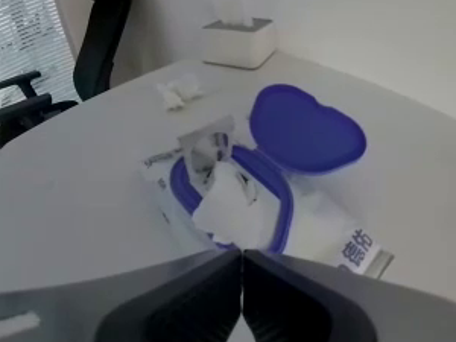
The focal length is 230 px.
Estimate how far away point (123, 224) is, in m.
0.178
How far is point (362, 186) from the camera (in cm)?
21.2
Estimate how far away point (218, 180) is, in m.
0.156
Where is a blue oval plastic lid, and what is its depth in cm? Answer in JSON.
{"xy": [306, 137], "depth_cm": 18.8}
